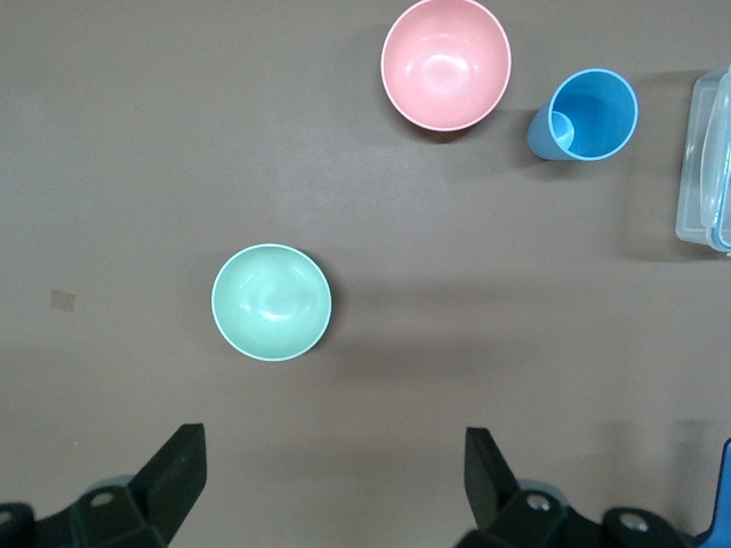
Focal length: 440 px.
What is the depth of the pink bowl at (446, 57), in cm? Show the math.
Real size ≈ 13.4 cm
Opposite edges: (382, 65), (509, 65)
Size in pixels = 509 - 382 = 127 px
Depth = focal length * real size / size in pixels = 440 * 13.4 / 127 = 46.4 cm
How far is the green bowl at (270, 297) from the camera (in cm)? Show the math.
Real size ≈ 13.6 cm
Opposite edges: (211, 301), (330, 301)
Size in pixels = 330 - 211 = 119 px
Depth = focal length * real size / size in pixels = 440 * 13.6 / 119 = 50.3 cm
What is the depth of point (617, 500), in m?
0.575
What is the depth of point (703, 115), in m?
0.487
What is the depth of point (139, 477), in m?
0.116
